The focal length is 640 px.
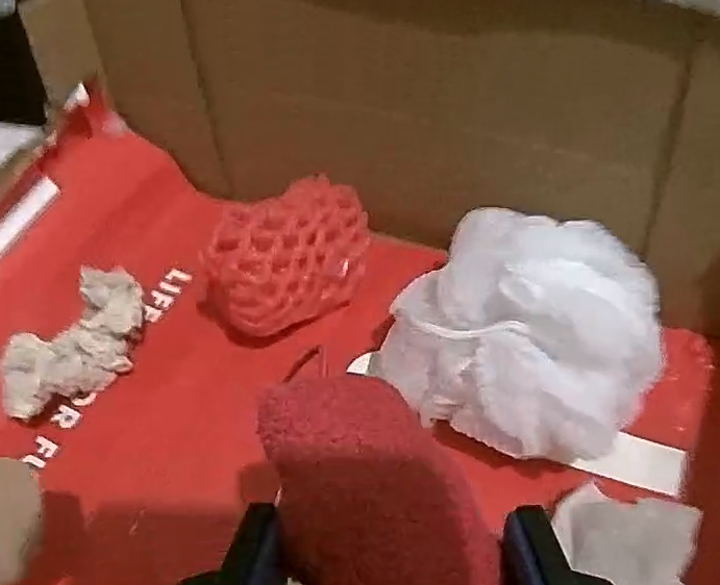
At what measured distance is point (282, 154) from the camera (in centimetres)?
30.1

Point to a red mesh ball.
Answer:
(291,269)

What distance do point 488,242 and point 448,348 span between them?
38 millimetres

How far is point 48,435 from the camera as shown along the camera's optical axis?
244 millimetres

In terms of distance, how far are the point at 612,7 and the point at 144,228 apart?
0.243m

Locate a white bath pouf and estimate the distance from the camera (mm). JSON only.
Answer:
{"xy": [534, 353], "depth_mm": 193}

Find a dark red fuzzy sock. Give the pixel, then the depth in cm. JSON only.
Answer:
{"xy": [387, 549], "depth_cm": 9.9}

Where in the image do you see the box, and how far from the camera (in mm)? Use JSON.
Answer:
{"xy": [450, 60], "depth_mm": 228}

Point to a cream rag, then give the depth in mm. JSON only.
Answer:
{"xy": [74, 340], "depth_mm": 249}

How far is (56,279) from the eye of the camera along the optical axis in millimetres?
285

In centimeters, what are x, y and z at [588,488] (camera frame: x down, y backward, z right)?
(6.6, -20.3, 7.8)

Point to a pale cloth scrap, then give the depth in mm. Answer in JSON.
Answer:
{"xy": [625, 549], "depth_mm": 181}

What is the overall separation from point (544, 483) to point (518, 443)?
0.027 metres

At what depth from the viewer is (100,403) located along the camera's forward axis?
0.254 m

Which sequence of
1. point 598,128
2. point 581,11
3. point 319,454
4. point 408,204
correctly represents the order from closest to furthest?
point 319,454
point 581,11
point 598,128
point 408,204

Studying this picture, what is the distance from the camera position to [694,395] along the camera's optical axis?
0.233 meters

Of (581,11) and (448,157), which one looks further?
(448,157)

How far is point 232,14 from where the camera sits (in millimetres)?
256

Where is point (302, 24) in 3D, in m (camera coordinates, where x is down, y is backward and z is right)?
(-0.109, -0.245, -0.024)

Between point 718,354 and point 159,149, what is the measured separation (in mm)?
294

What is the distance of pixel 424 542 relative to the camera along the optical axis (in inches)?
3.95

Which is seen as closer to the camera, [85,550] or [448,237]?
[85,550]

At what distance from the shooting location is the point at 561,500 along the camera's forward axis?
0.209m
